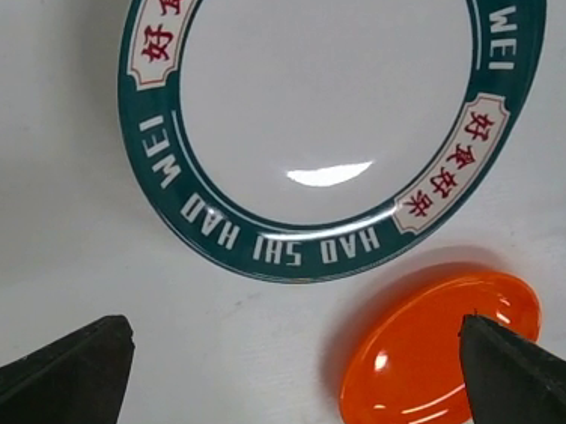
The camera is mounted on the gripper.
Need to know the nearer one: the surface at (x=80, y=17) or the surface at (x=91, y=319).
=> The surface at (x=80, y=17)
For the surface at (x=288, y=235) and the surface at (x=140, y=176), whose distance to the camera is larger?
=> The surface at (x=288, y=235)
depth from camera for the surface at (x=465, y=14)
=> About 25.4cm
How far away does the surface at (x=29, y=102) sit from the point where this was shot?
=> About 23.1cm
The surface at (x=282, y=60) from the surface at (x=80, y=17), distance?
=> About 7.6cm
